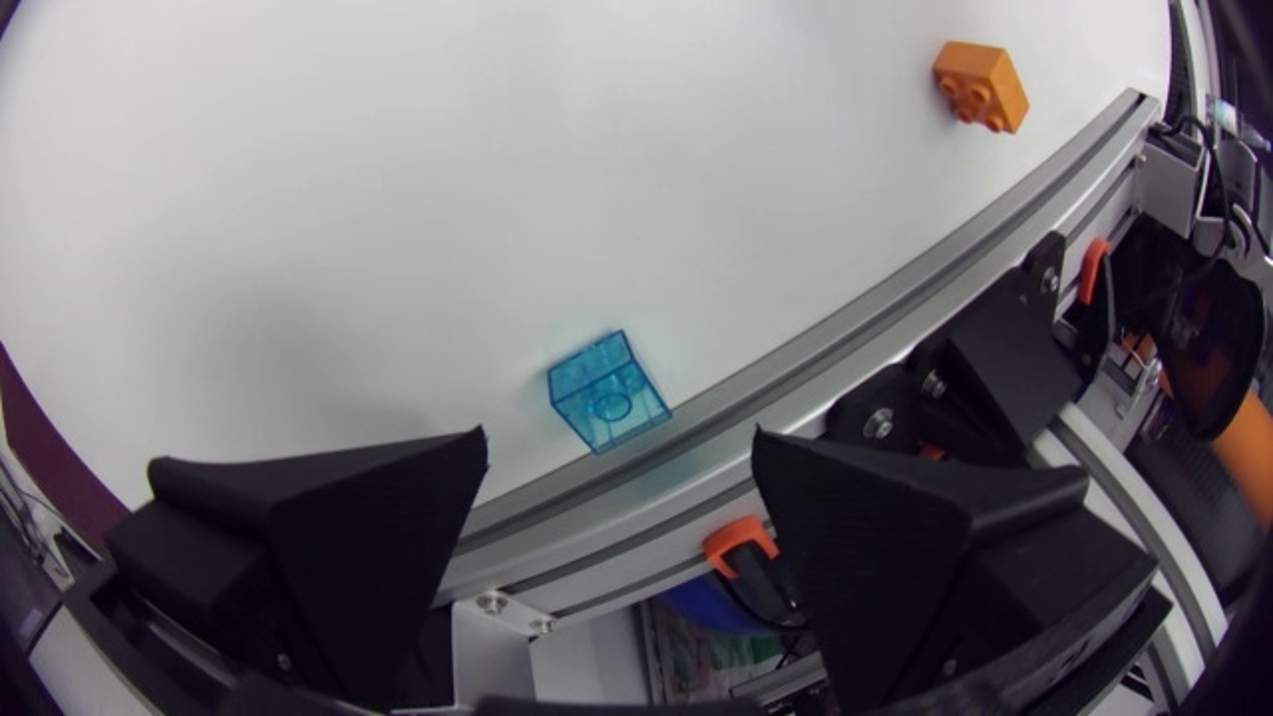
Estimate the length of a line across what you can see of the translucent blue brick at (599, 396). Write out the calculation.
Physical size ≈ 3.4 cm
Endpoints: (563, 418), (645, 369)
Size in pixels = sqrt((645 - 563)^2 + (418 - 369)^2) = 96 px
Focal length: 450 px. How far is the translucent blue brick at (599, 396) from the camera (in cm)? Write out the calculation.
Distance from the camera = focal length * physical size / size in pixels = 450 * 3.4 / 96 = 15.9 cm
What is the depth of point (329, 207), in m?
0.12
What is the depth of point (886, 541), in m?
0.05
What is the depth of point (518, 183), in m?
0.13
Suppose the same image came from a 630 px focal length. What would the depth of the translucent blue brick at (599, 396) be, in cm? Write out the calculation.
Distance from the camera = focal length * physical size / size in pixels = 630 * 3.4 / 96 = 22.3 cm
